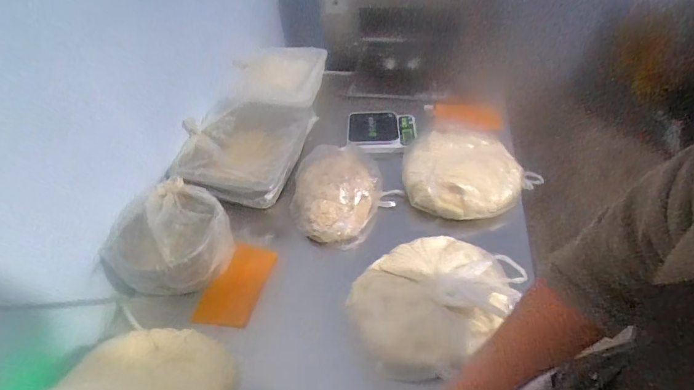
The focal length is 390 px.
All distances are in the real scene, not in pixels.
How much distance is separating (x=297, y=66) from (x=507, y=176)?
0.758m

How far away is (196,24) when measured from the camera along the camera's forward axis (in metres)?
1.248

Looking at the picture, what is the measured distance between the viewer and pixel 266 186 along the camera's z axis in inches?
33.00

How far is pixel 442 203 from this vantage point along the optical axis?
859 mm

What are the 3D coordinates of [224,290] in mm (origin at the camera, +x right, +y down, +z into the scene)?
(-245, 192, 780)

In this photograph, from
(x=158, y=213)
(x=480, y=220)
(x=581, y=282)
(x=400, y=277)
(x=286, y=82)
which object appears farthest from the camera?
(x=286, y=82)

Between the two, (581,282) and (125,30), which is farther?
(125,30)

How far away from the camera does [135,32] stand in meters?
1.144

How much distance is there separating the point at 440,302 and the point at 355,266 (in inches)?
8.37

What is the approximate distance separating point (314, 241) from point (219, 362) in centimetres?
33.3

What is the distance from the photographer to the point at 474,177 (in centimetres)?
86.2

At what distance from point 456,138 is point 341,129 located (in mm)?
371

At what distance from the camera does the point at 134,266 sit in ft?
2.302

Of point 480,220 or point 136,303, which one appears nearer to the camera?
point 136,303

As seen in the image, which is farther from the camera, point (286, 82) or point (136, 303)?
point (286, 82)

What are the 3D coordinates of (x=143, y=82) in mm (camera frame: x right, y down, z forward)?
(-630, -349, 1202)

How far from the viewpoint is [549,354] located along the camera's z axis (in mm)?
447

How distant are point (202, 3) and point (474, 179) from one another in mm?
932

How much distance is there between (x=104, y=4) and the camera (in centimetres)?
109.2

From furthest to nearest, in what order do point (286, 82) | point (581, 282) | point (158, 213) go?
point (286, 82) → point (158, 213) → point (581, 282)

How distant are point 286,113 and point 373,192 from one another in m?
0.337

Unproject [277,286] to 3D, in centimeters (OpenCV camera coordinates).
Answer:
(-13.8, 18.2, 77.8)

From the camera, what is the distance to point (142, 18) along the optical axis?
3.667 feet
